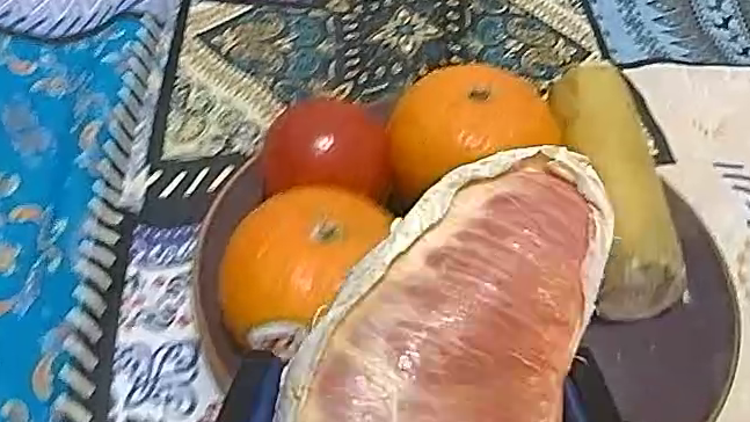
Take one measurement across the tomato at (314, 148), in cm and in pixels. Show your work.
Actual span ≈ 4.3 cm
Opposite edges: (263, 147), (387, 151)
Apparent span = √((387 - 263)² + (151 - 147)²) = 124 px
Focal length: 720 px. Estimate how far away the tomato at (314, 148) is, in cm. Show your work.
Distance = focal length × actual span / apparent span = 720 × 4.3 / 124 = 25.0 cm
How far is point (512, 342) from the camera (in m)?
0.103
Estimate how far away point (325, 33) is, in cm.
36.3
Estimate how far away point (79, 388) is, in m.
0.197
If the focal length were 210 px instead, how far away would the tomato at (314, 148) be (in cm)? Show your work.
Distance = focal length × actual span / apparent span = 210 × 4.3 / 124 = 7.3 cm
